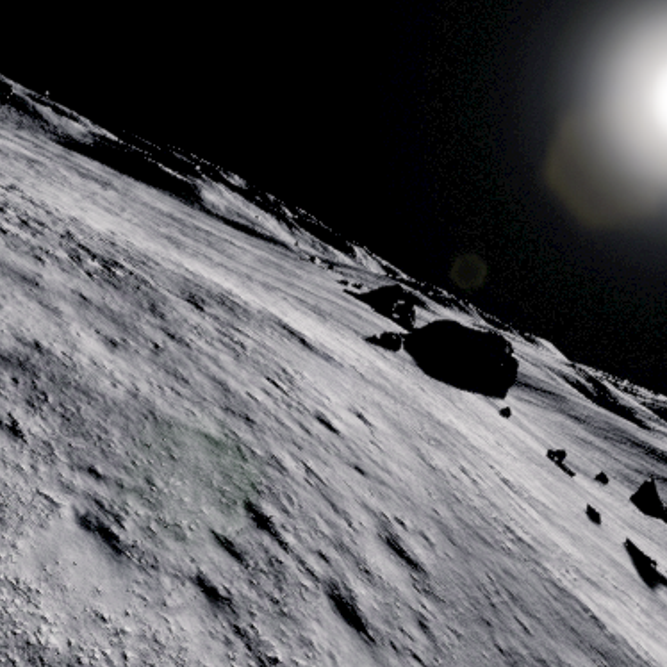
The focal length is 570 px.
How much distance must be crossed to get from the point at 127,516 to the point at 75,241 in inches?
676

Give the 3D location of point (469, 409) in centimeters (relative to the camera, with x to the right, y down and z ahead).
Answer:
(1026, 565, 4138)

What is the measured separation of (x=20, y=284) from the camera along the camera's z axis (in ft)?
50.9

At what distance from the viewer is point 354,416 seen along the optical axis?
1981 centimetres

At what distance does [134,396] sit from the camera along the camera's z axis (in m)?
12.4

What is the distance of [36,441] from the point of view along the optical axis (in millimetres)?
9441

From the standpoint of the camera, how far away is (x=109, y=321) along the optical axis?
16.2 meters

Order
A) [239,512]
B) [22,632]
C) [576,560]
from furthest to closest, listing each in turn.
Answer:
[576,560]
[239,512]
[22,632]

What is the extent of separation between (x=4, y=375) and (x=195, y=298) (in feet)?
45.5

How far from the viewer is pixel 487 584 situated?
531 inches

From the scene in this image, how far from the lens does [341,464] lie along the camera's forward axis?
15.2 meters

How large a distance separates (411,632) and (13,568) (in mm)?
6509

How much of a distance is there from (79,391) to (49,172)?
189 feet

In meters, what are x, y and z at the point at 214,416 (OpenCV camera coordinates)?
(-2.61, 1.90, 13.62)

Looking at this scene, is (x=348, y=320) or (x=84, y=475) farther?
(x=348, y=320)

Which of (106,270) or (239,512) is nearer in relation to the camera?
(239,512)

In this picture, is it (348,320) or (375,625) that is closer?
(375,625)

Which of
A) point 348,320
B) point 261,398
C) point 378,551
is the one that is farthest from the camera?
point 348,320

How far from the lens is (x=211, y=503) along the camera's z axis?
10339 mm

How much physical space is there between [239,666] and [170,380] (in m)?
7.92

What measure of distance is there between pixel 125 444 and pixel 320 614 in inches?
174

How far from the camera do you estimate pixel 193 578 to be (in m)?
8.54

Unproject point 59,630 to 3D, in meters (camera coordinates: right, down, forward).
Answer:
(-2.85, 3.16, 6.62)
